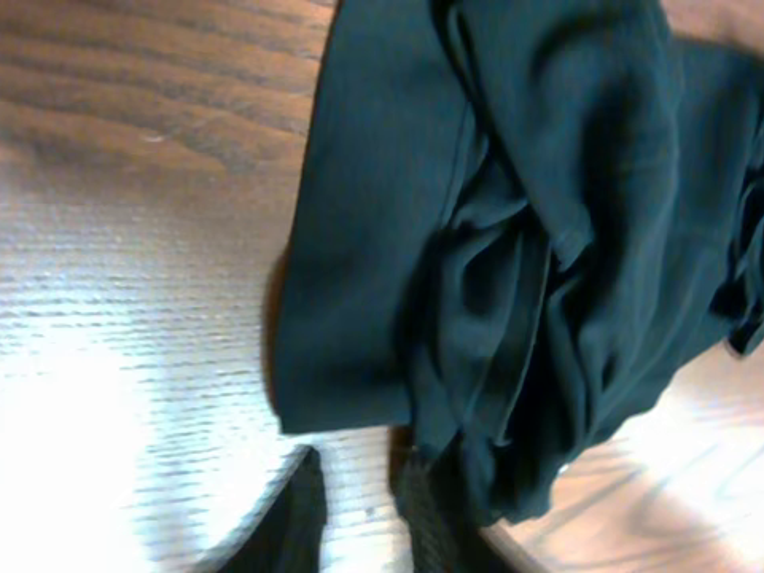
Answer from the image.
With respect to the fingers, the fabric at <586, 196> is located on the right.
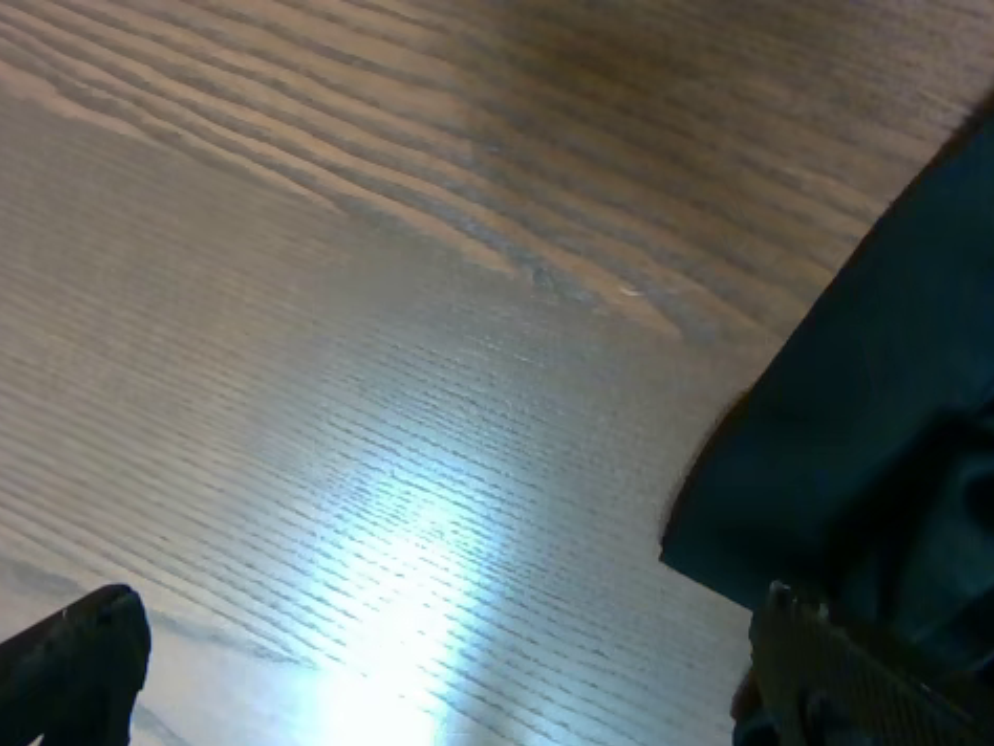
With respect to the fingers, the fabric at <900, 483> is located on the right.
